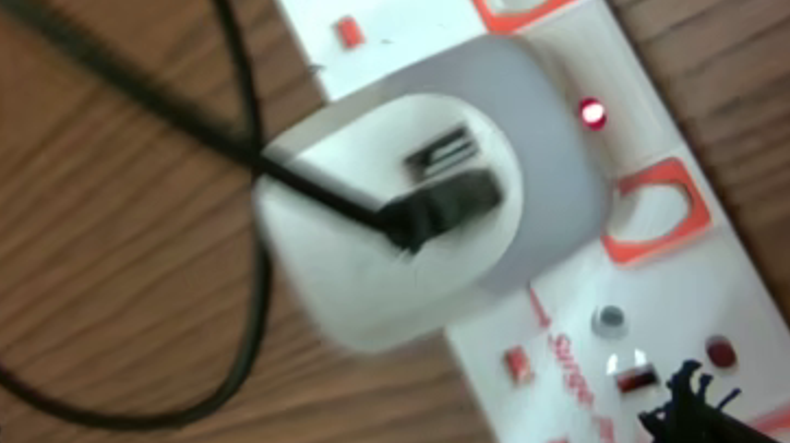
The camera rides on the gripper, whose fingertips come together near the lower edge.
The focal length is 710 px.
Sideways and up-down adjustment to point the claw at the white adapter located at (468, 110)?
2.7cm to the right; 2.9cm up
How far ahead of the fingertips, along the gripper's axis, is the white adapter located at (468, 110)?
4.7cm
